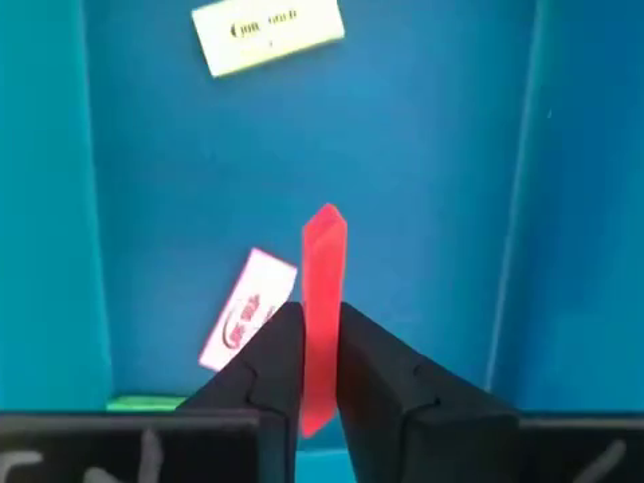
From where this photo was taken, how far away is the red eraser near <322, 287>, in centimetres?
8.9 centimetres

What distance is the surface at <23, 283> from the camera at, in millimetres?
113 millimetres

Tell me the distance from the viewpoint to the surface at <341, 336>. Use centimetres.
9.0 centimetres

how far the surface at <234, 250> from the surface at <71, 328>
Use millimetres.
64 millimetres

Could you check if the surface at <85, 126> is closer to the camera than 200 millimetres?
Yes

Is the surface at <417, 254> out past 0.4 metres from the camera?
No

